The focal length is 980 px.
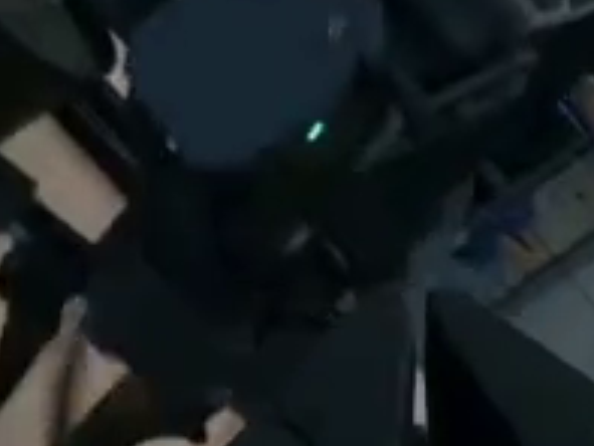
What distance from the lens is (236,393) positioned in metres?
0.342

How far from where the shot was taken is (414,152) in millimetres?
331

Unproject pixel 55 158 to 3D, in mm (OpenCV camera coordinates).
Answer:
(-179, -49, 734)

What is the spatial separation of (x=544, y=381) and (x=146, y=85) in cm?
22.6

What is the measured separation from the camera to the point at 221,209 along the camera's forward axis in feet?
1.050

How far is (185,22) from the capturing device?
289 millimetres

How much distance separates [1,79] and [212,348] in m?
0.357

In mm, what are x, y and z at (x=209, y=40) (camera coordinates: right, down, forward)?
(-26, -54, 288)

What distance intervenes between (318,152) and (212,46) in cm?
4.5

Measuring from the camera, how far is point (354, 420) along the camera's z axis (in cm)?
7.3

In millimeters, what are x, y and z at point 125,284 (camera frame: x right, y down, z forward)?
(-58, 21, 338)

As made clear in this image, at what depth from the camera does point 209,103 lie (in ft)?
0.942

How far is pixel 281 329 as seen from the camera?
0.330m

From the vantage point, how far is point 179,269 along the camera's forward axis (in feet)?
1.072

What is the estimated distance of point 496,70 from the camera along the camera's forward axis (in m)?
0.338
